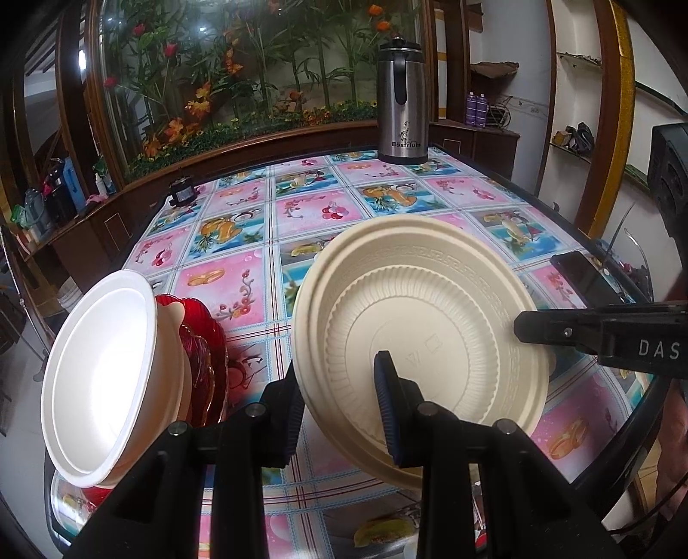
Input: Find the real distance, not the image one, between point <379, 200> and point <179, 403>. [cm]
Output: About 39.7 centimetres
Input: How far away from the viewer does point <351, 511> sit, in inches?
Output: About 4.8 inches
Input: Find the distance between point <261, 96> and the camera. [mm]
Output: About 1033 millimetres
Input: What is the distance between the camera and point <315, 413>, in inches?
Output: About 3.7 inches
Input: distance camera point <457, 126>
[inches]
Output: About 47.3 inches
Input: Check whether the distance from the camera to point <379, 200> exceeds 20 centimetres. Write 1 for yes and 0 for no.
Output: 1
